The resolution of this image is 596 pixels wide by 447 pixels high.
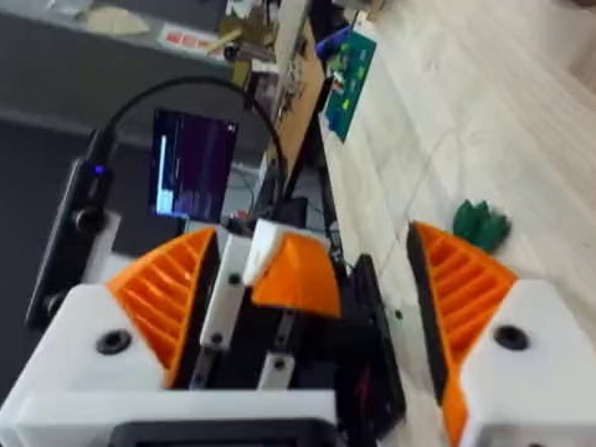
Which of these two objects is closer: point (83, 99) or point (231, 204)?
point (231, 204)

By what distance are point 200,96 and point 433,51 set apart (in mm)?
3388

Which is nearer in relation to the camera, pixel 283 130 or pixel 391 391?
pixel 391 391

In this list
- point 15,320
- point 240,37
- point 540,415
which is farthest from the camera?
point 240,37

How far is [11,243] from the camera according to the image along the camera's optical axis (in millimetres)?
2740

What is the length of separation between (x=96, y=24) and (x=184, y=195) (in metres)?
1.894

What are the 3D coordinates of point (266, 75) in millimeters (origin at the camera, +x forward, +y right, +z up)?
(2675, -187, 881)

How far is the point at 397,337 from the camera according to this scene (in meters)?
0.453

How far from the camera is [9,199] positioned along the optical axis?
299.3cm

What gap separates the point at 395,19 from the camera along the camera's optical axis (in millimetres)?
619

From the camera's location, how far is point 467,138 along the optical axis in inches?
15.65

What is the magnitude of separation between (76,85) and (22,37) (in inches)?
17.37

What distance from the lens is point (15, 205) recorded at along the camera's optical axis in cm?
297.1

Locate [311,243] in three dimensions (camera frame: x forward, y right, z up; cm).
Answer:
(23.2, 0.7, -1.0)

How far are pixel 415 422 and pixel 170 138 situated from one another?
1.981 meters

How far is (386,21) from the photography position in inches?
25.63

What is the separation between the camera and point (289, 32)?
2479 mm

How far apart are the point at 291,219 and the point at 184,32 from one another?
339.0 cm

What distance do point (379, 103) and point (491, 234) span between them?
0.345 meters

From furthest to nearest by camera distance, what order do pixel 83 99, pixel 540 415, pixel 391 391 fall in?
pixel 83 99
pixel 391 391
pixel 540 415

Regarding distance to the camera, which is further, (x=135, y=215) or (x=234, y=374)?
(x=135, y=215)

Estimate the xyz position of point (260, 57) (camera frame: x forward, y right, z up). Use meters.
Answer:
(2.880, -0.241, 1.060)

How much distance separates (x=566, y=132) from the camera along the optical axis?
11.36 inches
